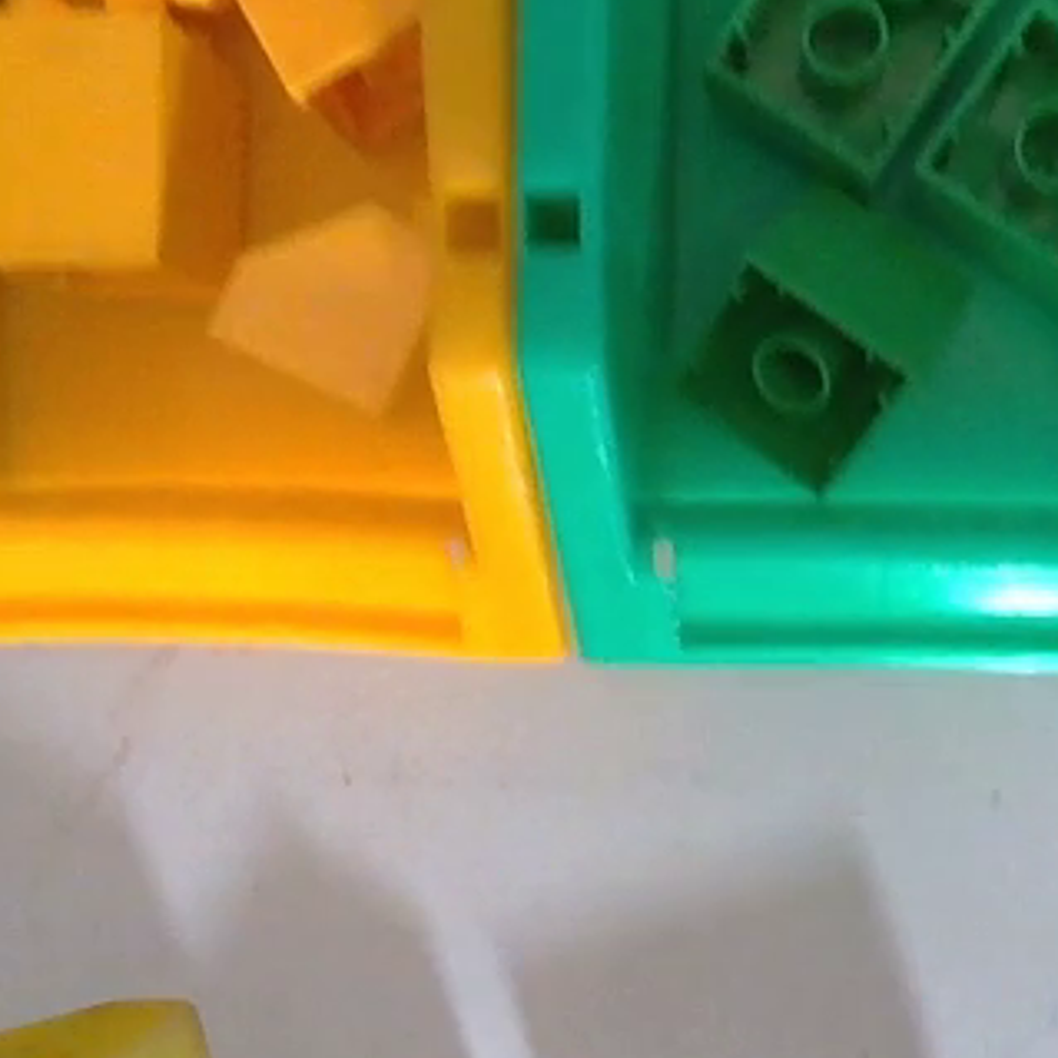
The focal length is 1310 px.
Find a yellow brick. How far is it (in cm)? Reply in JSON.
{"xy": [101, 107], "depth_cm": 19.7}
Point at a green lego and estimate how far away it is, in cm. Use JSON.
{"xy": [837, 48], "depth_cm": 20.2}
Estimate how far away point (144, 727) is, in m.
0.241
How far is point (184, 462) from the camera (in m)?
0.230
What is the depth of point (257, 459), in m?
0.228
